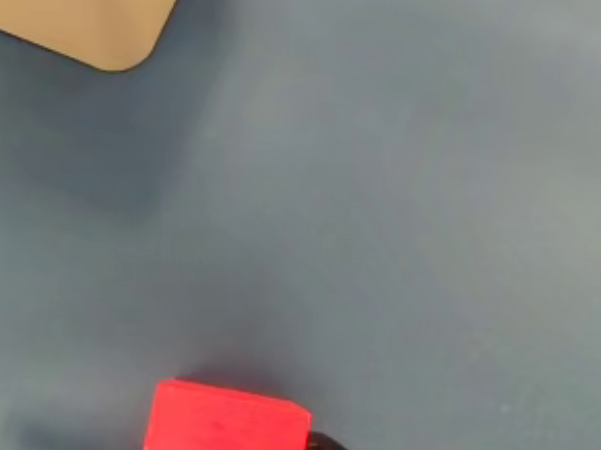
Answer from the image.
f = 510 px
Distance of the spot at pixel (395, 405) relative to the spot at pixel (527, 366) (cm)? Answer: 3.8
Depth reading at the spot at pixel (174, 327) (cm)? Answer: 13.8
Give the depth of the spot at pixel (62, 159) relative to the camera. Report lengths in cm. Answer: 14.5
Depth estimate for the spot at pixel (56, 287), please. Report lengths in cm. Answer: 13.6
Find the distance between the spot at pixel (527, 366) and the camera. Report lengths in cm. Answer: 14.8
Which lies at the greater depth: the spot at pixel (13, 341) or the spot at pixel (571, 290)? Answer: spot at pixel (571, 290)
